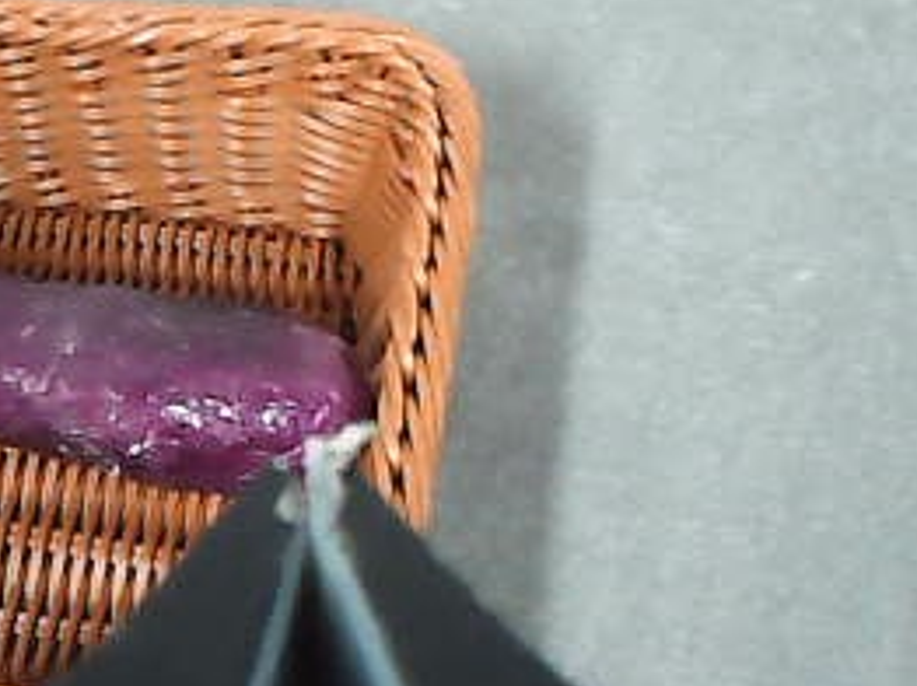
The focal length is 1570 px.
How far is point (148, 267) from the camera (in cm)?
41.2
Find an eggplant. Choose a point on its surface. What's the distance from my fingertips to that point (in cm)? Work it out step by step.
Where the fingertips would meet: at (327, 495), depth ≈ 13.4 cm
Eggplant: at (173, 390), depth ≈ 32.5 cm
Ahead = object depth − fingertip depth = 32.5 − 13.4 = 19.1 cm
Right of the fingertips ≈ -3.2 cm
Down from the fingertips ≈ 1.5 cm
Total distance = √(ahead² + right² + down²) = √(19.1² + (-3.2)² + 1.5²) = 19.4 cm
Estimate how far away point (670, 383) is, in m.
0.389
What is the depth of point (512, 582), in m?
0.369
